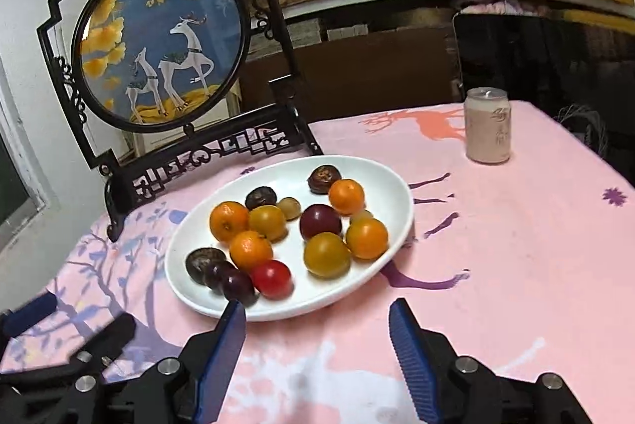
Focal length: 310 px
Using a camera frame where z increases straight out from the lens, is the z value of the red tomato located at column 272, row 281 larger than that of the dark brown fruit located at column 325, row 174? no
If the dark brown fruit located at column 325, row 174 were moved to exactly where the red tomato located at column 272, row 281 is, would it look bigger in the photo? yes
